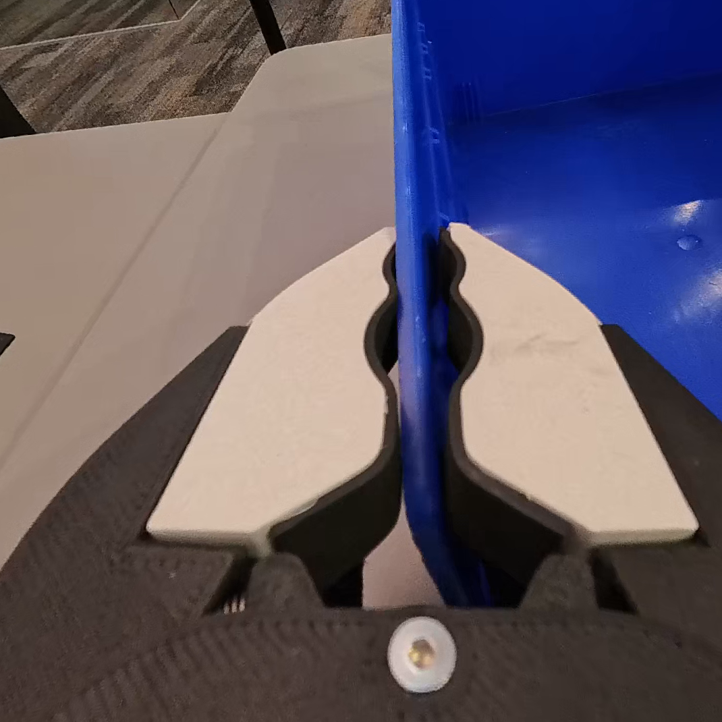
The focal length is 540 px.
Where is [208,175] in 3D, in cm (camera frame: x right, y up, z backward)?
(-9.5, 12.1, -34.6)

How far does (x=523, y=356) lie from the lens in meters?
0.09

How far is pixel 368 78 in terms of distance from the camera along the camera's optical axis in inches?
14.58

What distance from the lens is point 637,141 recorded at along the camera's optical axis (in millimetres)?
255

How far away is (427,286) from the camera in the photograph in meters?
0.12

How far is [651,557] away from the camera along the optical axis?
0.06 m

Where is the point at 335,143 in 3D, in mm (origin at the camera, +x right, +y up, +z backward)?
(-16, 140, -331)

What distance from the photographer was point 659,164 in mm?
242

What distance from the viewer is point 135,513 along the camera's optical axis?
72mm

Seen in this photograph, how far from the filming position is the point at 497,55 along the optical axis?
28.0 centimetres

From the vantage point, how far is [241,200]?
1.054ft

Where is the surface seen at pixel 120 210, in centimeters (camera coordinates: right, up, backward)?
(-18.3, 12.1, -43.2)
